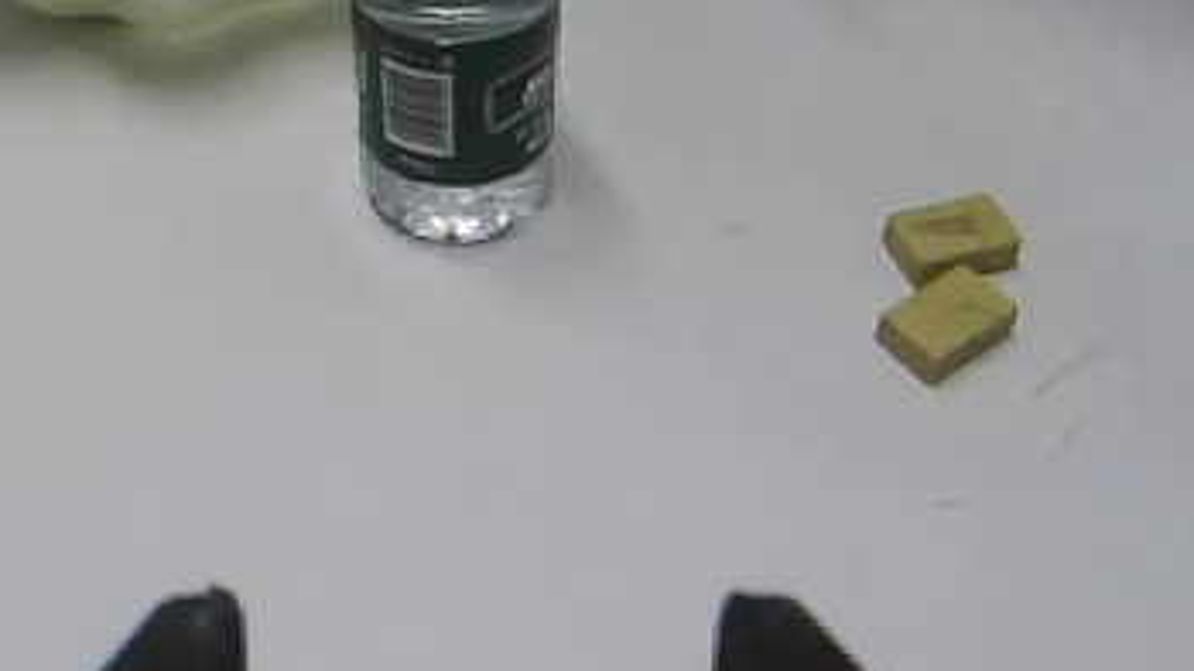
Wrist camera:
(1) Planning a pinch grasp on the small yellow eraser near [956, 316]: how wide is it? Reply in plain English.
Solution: Somewhere near 0.023 metres.
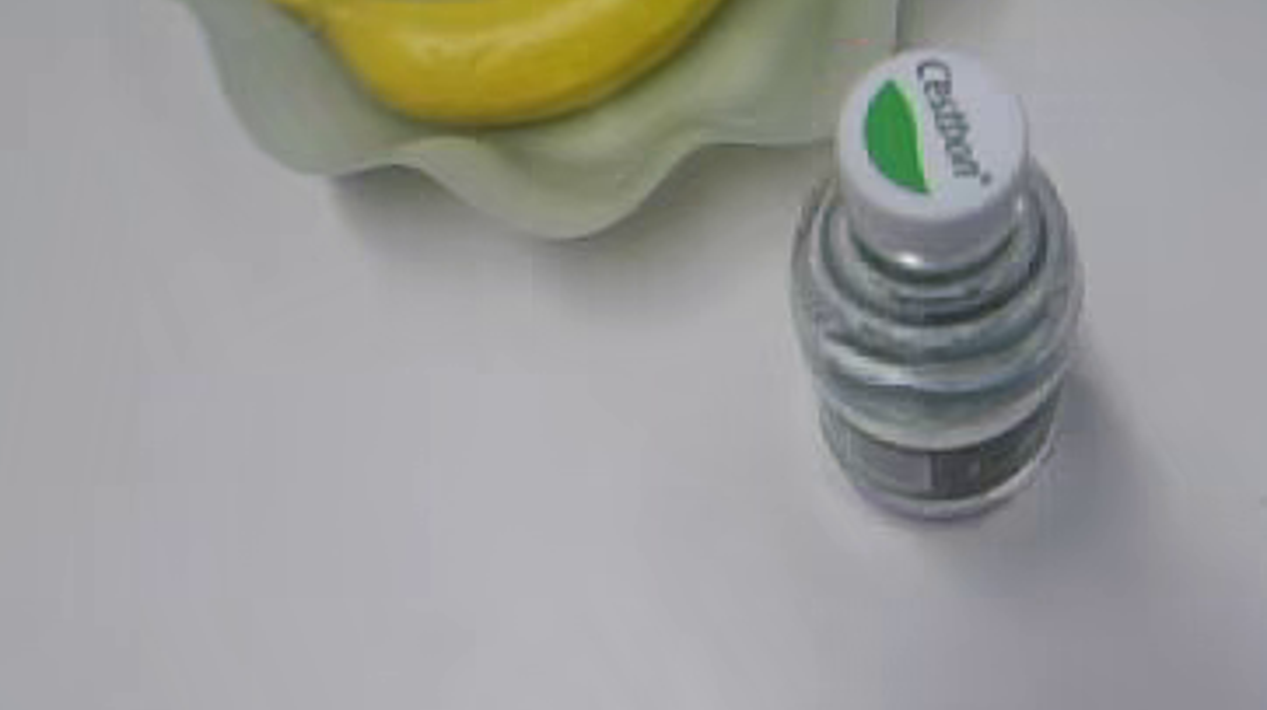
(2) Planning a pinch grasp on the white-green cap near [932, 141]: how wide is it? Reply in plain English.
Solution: Somewhere near 0.030 metres.
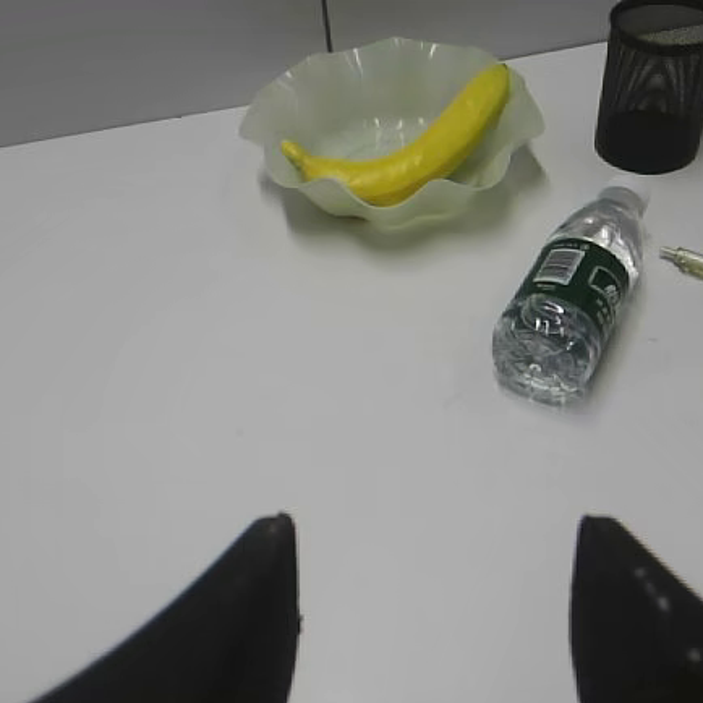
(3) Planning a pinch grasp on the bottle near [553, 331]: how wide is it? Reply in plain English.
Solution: Somewhere near 0.056 metres.
